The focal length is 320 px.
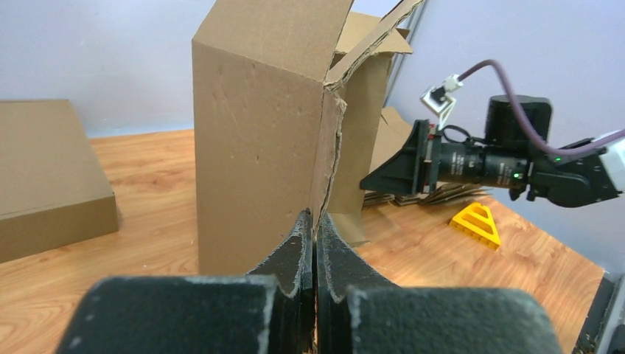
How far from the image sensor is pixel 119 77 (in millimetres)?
537

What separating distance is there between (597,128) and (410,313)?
84.5 centimetres

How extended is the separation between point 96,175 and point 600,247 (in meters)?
0.944

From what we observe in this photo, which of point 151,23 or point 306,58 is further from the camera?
point 151,23

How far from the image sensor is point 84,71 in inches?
19.80

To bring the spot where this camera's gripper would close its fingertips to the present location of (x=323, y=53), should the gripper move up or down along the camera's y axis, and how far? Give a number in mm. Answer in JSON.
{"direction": "up", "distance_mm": 75}

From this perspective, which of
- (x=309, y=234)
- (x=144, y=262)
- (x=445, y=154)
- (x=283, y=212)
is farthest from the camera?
(x=445, y=154)

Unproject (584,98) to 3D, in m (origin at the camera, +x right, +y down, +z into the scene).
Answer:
(0.553, -0.170, 0.654)

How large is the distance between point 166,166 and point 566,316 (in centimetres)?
69.7

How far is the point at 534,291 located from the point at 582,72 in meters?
0.463

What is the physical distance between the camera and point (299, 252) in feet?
0.309

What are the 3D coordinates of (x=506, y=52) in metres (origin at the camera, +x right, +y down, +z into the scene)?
(0.444, -0.301, 0.743)

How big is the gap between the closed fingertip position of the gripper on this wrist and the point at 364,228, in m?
0.407

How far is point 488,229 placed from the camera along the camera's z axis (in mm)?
631

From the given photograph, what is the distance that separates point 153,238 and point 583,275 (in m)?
0.759

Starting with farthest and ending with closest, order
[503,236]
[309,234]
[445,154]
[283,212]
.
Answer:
1. [503,236]
2. [445,154]
3. [283,212]
4. [309,234]

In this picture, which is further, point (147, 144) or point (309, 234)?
point (147, 144)

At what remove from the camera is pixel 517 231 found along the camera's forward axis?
2.201 feet

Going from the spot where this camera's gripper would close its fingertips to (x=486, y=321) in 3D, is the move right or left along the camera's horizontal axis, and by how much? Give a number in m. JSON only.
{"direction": "right", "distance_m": 0.018}

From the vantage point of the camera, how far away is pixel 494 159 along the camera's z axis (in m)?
0.407

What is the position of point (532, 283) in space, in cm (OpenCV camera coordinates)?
(37.1, 17.9, 54.5)

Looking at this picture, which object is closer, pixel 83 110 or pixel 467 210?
pixel 83 110

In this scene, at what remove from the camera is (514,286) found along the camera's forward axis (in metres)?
0.525

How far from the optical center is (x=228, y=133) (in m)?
0.208

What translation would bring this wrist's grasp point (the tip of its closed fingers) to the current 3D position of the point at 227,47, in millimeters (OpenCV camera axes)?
(-51, -94, 35)

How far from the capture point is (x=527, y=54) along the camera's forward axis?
2.338 ft

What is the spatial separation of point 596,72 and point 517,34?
179 millimetres
